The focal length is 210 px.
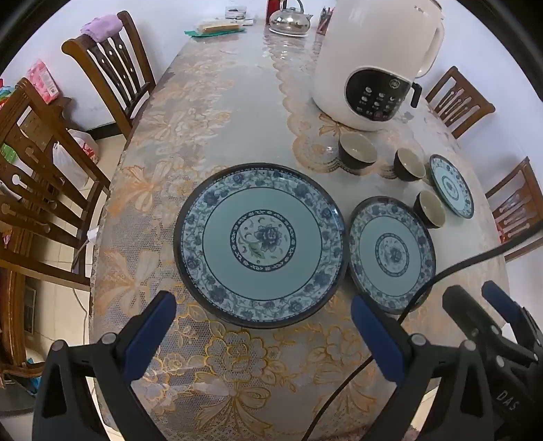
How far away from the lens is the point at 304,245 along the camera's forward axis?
218 millimetres

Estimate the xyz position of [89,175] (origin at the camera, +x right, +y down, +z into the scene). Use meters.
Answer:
(-0.540, -0.147, 0.453)

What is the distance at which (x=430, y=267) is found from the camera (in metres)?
0.220

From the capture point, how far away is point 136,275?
0.610 feet

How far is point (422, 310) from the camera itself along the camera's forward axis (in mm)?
207

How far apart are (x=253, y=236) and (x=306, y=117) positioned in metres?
0.231

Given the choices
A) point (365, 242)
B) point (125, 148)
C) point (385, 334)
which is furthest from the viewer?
point (125, 148)

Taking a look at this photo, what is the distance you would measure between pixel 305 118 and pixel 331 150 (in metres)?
0.077

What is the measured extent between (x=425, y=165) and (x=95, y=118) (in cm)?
180.6

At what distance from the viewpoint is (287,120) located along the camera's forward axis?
31.1cm

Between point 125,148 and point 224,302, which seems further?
point 125,148

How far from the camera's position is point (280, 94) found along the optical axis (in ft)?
1.131

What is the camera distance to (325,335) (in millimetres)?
186

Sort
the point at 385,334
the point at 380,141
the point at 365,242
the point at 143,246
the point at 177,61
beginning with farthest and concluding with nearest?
the point at 177,61 → the point at 380,141 → the point at 365,242 → the point at 143,246 → the point at 385,334

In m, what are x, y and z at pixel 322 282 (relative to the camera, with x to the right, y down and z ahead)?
(0.051, 0.060, 0.197)

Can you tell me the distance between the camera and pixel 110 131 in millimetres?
1147

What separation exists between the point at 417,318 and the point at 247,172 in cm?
27.9

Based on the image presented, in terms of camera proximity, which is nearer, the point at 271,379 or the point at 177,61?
the point at 271,379

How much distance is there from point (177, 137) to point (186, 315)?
0.787 feet

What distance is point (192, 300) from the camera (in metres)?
0.185

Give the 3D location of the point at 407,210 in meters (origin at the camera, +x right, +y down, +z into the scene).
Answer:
(0.187, -0.016, 0.248)

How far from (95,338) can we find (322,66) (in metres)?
0.477

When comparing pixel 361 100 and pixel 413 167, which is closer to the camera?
pixel 361 100
